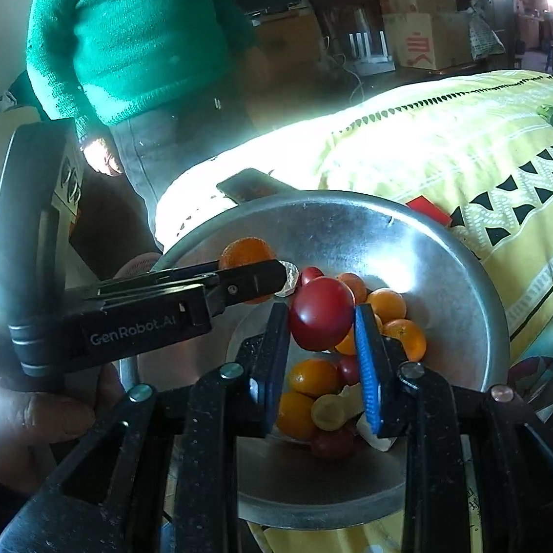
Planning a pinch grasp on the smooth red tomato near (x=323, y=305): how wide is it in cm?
2.5 cm

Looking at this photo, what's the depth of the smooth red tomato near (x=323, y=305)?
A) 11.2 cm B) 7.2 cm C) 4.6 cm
A

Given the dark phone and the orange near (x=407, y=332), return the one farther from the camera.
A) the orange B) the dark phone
B

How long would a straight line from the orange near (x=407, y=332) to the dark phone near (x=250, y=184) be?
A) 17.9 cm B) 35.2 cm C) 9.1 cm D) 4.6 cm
B

